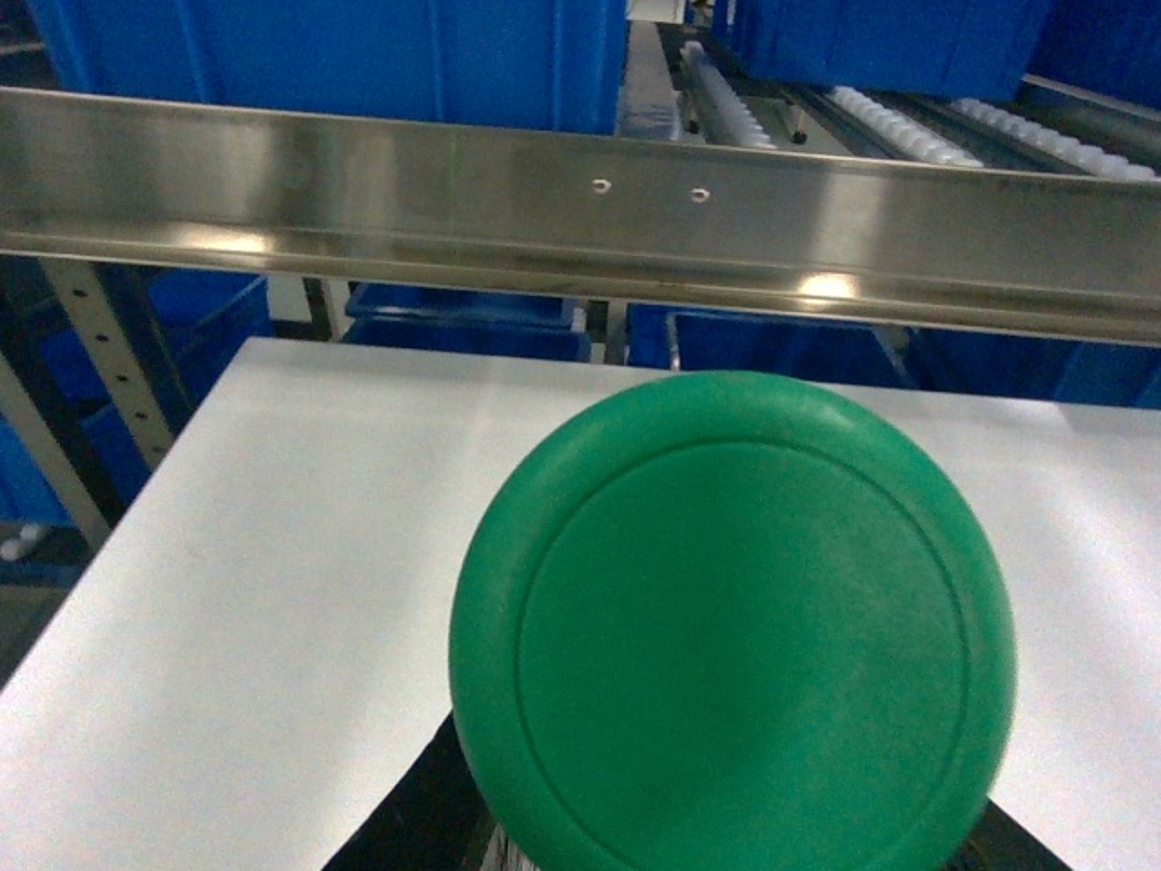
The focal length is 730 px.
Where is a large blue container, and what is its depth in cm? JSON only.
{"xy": [517, 62], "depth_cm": 40.1}
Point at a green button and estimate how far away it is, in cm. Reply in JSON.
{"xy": [731, 621], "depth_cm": 6.3}
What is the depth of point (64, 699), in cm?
34.4
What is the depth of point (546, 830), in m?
0.061
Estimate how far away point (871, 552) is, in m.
0.062
